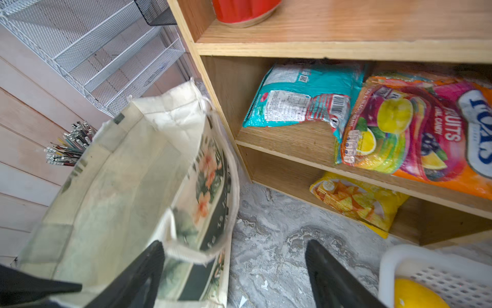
How far must the fingertips go to be at the basket @ [426, 269]? Tell me briefly. Answer: Straight-line range from the fingertips to the basket @ [426, 269]: 11.2 in.
How far away from the viewer does the single candy packet @ [426, 127] sit? Answer in a sentence. Answer: The range from the camera to the single candy packet @ [426, 127] is 7.2 in.
In the wrist camera image, what side-to-side and up-down translation aligns the tool tip with the single candy packet @ [426, 127]? Answer in a sentence. Answer: To center the single candy packet @ [426, 127] on the tool axis, the gripper moves 8.2 in right and 1.0 in up.
